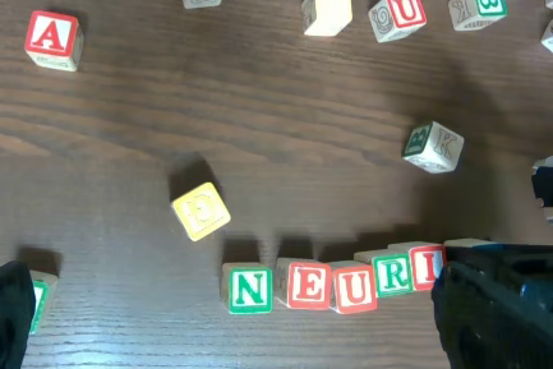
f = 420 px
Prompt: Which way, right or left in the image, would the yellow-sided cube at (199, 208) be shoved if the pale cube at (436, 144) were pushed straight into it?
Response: left

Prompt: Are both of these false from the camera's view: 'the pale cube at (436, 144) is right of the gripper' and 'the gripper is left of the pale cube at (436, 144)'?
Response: no

